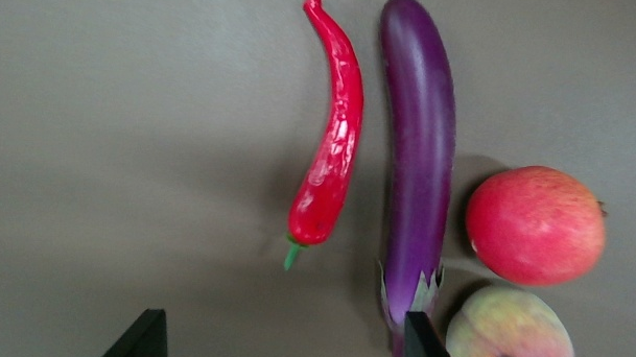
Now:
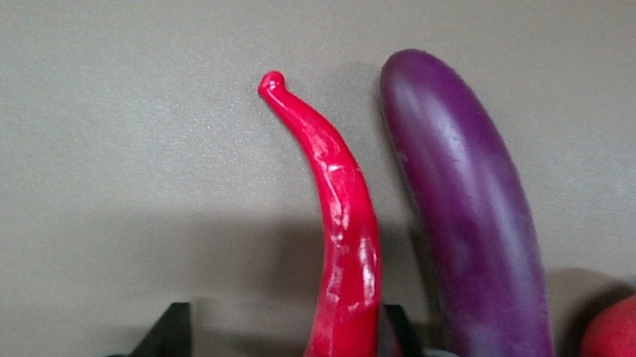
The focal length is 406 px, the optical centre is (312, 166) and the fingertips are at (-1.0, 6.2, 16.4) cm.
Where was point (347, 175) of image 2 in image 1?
[350, 69]
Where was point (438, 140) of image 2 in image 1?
[408, 56]
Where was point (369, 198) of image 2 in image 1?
[361, 86]
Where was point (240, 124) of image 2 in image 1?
[288, 26]
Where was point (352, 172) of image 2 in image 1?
[354, 68]
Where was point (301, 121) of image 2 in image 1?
[327, 30]
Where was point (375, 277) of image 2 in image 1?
[356, 133]
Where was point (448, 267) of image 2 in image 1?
[399, 132]
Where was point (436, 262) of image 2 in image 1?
[393, 130]
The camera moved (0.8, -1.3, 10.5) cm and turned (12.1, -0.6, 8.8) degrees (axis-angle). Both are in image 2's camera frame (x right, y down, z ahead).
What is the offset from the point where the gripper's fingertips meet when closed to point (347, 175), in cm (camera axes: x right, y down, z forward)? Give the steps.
Same point in image 1: (350, 69)
Lens distortion: small
Without the rotation = (350, 69) rotated by (-12.1, 0.6, -8.8) degrees = (345, 151)
Disparity in y = 151 - 175 = -24 px
Pixels from centre = 151 - 166 = -15 px
Depth = (focal length * move down - pixels from centre * move ahead) / disparity = (406 * (-1.3) - (-15) * 10.5) / (-24) = (-527.8 - (-157.5)) / (-24) = -370.3 / (-24) = 15.4 cm
Right of the camera = (x - centre x) * depth / focal length = (347 - 312) * 15.4 / 406 = 1.3 cm
Down from the camera = (y - centre y) * depth / focal length = (175 - 166) * 15.4 / 406 = 0.3 cm
Offset = (right, down, depth) - fingertips = (1.3, 0.3, 15.4) - (-1.0, 6.2, 16.4) = (2.3, -5.9, -1.0) cm
Between the fingers? no
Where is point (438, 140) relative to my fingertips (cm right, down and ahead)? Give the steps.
Same point in image 1: (408, 56)
Lens distortion: small
Without the rotation = (408, 56) rotated by (-12.1, 0.6, -8.8) degrees = (398, 131)
Disparity in x = 398 - 438 = -40 px
Pixels from centre = 398 - 312 = 86 px
Depth = (focal length * move right - pixels from centre * move ahead) / disparity = (406 * 0.8 - 86 * 10.5) / (-40) = (324.8 - 903) / (-40) = -578.2 / (-40) = 14.5 cm
Right of the camera = (x - centre x) * depth / focal length = (438 - 312) * 14.5 / 406 = 4.5 cm
Down from the camera = (y - centre y) * depth / focal length = (140 - 166) * 14.5 / 406 = -0.9 cm
Offset = (right, down, depth) - fingertips = (4.5, -0.9, 14.5) - (-1.0, 6.2, 16.4) = (5.5, -7.1, -1.9) cm
Between the fingers? no
